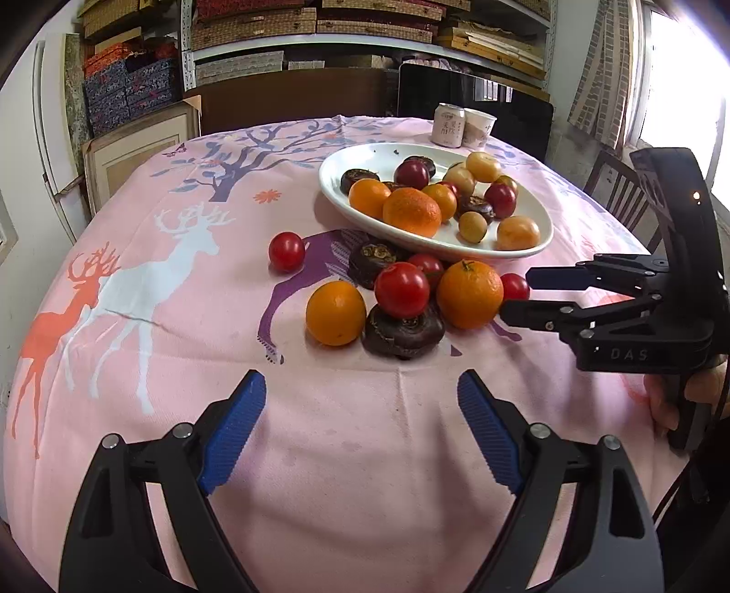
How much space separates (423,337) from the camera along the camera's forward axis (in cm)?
15.4

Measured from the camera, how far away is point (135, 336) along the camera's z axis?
151 millimetres

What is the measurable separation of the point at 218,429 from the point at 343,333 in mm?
92

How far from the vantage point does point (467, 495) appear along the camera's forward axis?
0.107 metres

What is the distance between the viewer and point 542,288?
0.194 meters

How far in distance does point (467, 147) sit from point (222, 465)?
641 mm

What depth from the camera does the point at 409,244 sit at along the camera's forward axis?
7.82 inches

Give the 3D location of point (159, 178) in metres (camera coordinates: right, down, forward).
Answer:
(-0.336, -0.203, 0.345)

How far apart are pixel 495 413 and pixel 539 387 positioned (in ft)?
0.327

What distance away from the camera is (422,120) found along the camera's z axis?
2.105 feet

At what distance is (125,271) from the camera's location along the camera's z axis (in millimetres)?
193

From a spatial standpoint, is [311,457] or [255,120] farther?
[255,120]

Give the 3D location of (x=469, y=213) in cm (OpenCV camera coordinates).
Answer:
(9.8, -7.9, 23.3)

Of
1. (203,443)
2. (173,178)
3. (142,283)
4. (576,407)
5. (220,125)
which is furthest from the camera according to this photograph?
(220,125)

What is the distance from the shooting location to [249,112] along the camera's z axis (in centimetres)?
93.8

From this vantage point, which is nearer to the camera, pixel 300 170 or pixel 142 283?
pixel 142 283

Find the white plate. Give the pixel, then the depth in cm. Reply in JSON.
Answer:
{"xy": [347, 157], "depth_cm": 31.0}

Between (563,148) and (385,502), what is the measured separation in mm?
1912
